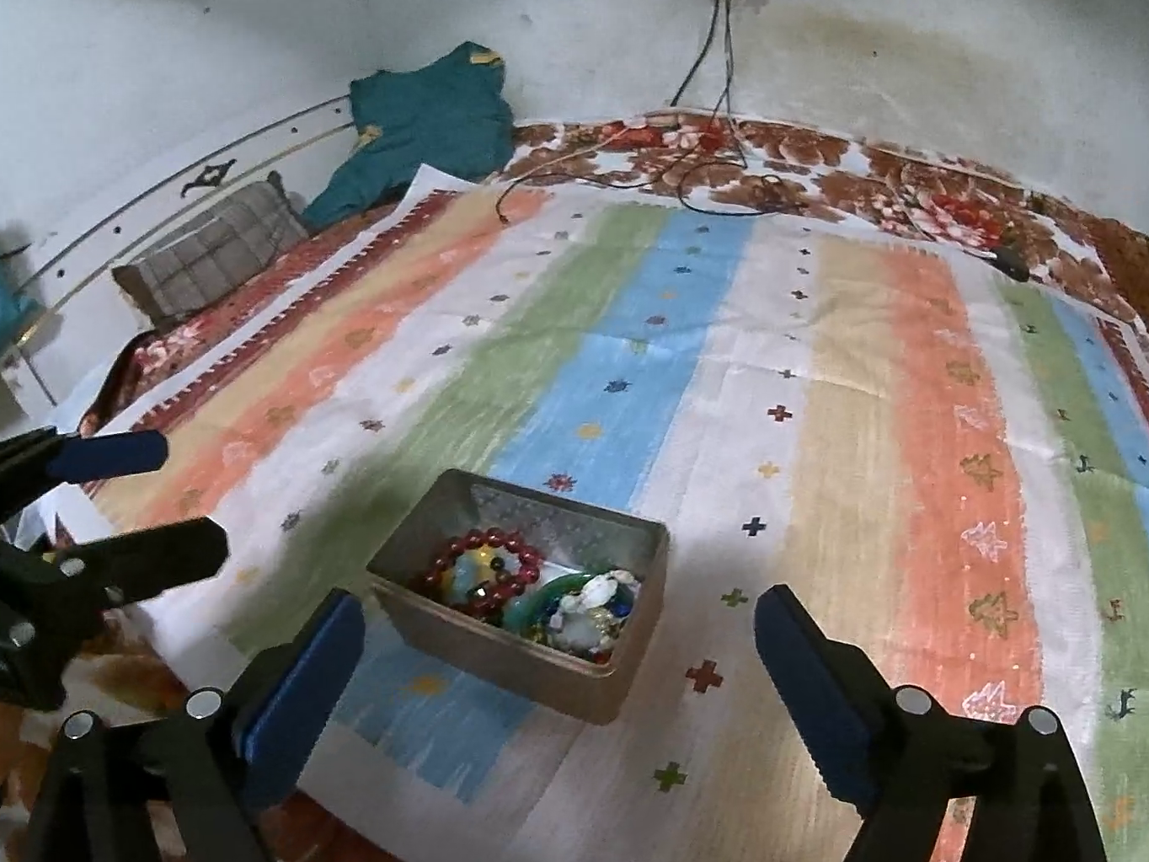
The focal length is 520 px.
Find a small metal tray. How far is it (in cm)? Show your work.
Pixel: (579, 538)
Edge pixels: (480, 676), (551, 495)
Span in the image = √((551 - 480)² + (676 - 495)²) = 194 px
True span ≈ 10.9 cm
Depth = focal length · true span / span in the image = 520 · 10.9 / 194 = 29.2 cm
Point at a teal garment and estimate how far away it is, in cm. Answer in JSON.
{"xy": [444, 115], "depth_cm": 93.6}
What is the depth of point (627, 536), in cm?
28.1
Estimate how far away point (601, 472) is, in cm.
38.2
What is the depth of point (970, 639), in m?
0.242
